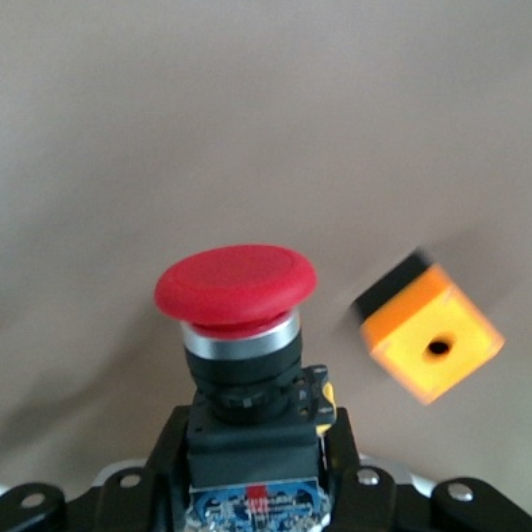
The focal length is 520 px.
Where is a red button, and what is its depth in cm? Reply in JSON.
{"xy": [232, 290], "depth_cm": 12.2}
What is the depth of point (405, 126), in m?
0.376
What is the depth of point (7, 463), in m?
0.457
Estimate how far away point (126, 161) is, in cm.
35.8
